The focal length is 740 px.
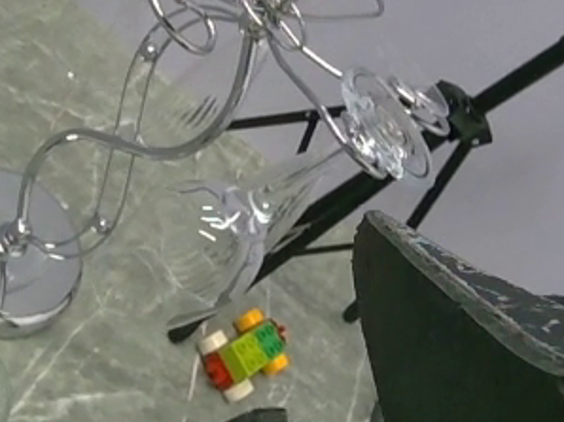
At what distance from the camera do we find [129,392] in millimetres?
623

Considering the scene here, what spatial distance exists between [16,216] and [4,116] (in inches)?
5.39

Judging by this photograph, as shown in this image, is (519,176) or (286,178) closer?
(286,178)

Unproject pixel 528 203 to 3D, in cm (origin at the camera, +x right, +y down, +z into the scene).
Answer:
(30.3, -1.3, 97.9)

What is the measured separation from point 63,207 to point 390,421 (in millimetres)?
552

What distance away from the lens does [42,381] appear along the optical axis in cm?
56.6

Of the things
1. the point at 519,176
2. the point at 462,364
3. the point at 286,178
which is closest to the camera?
the point at 462,364

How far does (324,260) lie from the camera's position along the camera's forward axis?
36.82 inches

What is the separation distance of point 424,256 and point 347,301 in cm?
81.4

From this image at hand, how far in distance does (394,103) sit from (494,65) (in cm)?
50.7

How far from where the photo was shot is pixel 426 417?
11.4cm

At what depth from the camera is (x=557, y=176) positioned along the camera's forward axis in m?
0.95

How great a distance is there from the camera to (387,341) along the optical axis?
13.1cm

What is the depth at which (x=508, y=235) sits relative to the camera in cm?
101.5

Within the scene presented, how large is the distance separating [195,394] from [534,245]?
53.8 cm

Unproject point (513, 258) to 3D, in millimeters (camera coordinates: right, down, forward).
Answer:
(300, 59, 1038)

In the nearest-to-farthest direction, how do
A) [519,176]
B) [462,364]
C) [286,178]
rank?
[462,364] → [286,178] → [519,176]

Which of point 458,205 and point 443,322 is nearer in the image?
point 443,322

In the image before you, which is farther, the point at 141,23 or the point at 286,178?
the point at 141,23

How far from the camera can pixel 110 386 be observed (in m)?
0.61

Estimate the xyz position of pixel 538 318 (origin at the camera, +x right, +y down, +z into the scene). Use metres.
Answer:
(0.031, 0.013, 0.097)

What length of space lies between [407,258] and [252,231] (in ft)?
0.95

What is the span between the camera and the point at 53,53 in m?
0.76
